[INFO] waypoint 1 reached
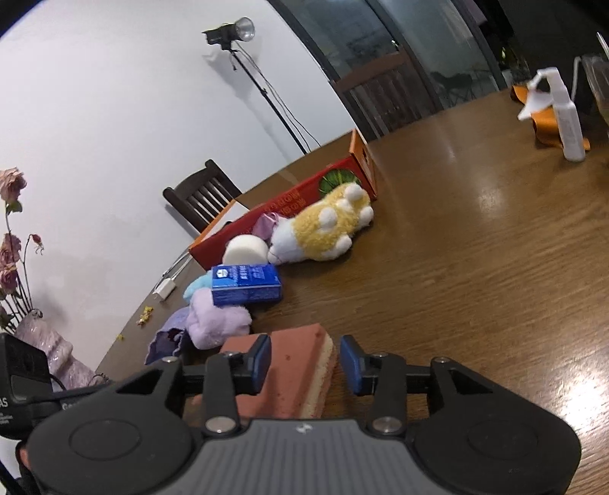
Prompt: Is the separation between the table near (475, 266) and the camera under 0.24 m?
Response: yes

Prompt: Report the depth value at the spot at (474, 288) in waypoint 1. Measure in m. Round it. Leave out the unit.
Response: 0.17

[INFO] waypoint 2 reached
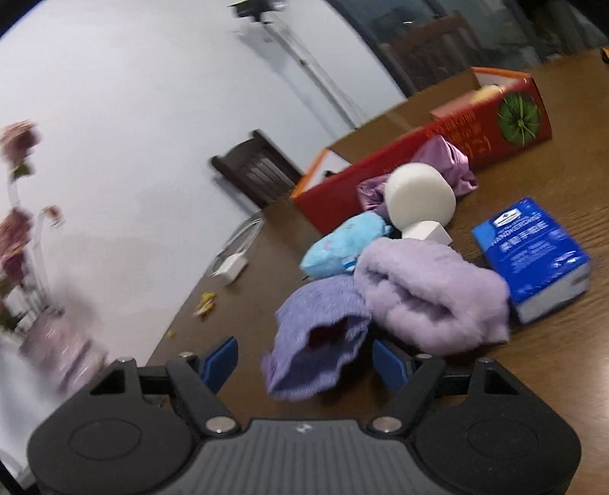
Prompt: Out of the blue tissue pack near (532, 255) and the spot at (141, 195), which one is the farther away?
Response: spot at (141, 195)

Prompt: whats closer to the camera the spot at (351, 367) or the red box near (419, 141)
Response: spot at (351, 367)

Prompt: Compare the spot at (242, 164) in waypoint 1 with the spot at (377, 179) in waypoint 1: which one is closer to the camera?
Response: spot at (377, 179) in waypoint 1

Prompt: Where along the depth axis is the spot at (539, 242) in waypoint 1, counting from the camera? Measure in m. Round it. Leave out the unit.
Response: 0.15

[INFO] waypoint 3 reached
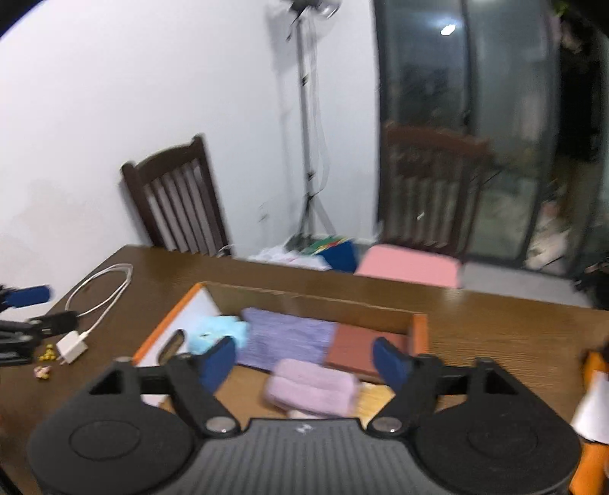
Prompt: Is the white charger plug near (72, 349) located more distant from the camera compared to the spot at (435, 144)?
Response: no

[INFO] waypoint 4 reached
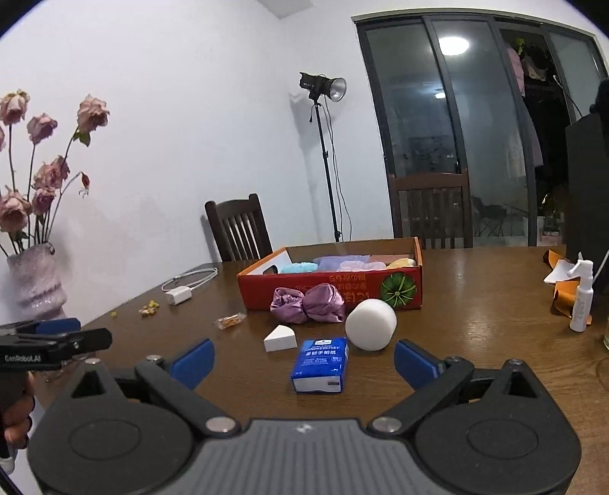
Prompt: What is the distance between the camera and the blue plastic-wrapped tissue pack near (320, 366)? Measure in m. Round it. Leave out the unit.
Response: 0.29

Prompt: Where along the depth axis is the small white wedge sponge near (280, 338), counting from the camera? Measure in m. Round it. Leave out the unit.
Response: 0.38

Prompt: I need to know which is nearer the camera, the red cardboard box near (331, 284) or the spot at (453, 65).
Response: red cardboard box near (331, 284)

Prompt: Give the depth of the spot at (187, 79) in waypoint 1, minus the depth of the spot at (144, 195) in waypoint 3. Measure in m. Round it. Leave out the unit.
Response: 0.60

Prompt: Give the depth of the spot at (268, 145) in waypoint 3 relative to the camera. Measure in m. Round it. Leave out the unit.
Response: 1.51

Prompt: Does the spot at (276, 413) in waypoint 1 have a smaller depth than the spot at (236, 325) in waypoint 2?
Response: yes

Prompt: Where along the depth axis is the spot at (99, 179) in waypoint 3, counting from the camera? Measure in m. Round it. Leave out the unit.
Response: 0.59

